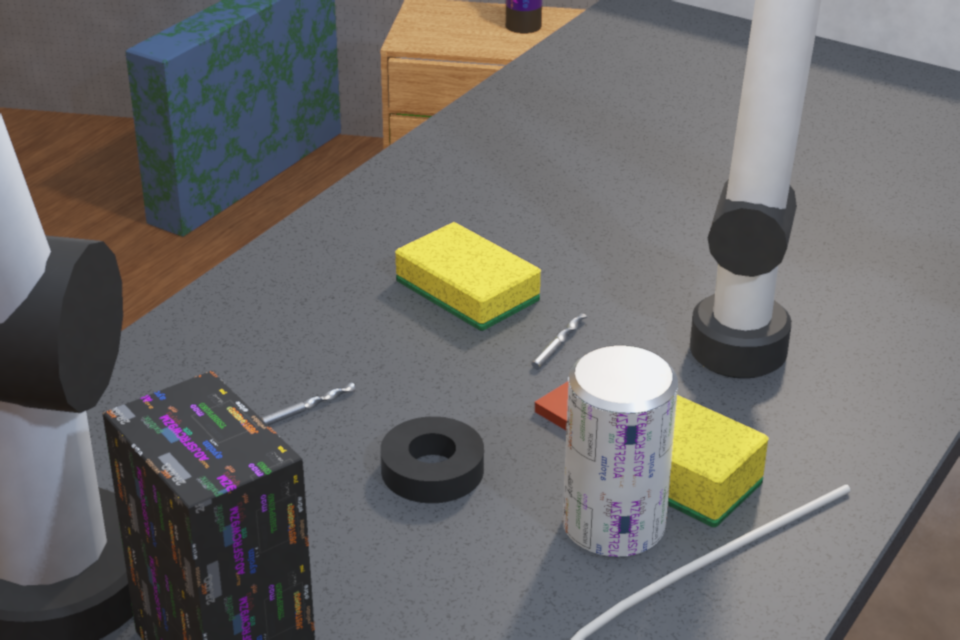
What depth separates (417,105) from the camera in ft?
8.806

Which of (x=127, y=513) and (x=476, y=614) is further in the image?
(x=476, y=614)

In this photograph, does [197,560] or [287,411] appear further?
[287,411]

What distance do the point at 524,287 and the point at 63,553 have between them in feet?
1.440

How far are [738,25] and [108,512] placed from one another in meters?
0.953

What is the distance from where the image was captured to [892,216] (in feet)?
4.606

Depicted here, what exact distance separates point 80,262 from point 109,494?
0.710ft

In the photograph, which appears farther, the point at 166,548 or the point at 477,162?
the point at 477,162

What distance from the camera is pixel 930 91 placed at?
5.250 feet

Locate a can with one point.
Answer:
[618,450]

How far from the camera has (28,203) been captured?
848 millimetres

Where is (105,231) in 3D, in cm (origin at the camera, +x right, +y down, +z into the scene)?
(-71.3, -16.9, 317.5)

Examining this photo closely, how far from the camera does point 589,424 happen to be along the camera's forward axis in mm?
996

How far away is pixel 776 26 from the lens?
1069mm

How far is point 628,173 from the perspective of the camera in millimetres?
1463

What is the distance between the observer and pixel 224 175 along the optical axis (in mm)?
3205

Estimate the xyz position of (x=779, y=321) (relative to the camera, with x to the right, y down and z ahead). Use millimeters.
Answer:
(217, 1, 1210)

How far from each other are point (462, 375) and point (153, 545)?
1.170ft
